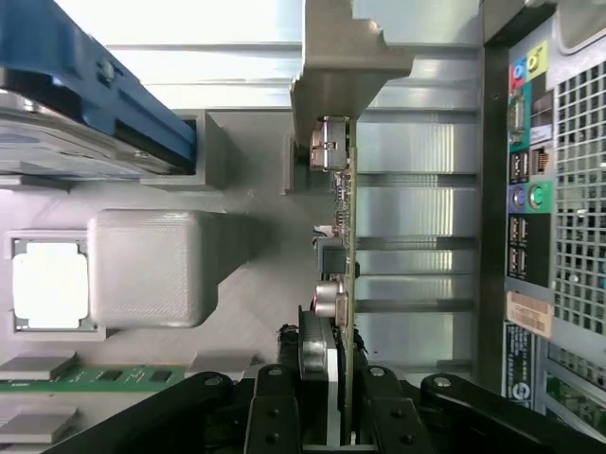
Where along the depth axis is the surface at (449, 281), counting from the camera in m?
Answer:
0.24 m
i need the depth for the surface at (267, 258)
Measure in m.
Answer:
0.23 m
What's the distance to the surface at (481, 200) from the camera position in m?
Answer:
0.22 m
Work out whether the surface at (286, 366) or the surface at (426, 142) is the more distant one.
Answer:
the surface at (426, 142)
